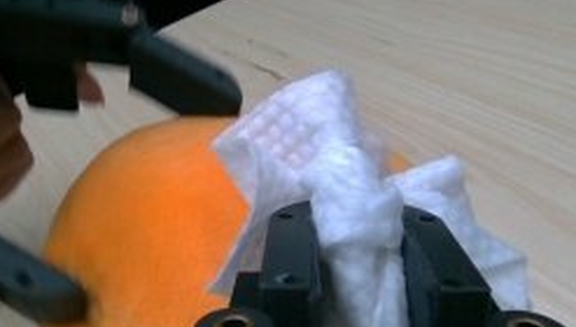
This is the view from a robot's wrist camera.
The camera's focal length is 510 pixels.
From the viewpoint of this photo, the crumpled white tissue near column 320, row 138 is 122 millimeters away.
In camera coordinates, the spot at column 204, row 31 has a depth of 494 millimeters.
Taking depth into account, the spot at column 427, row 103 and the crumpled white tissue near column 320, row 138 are 208 millimeters apart.
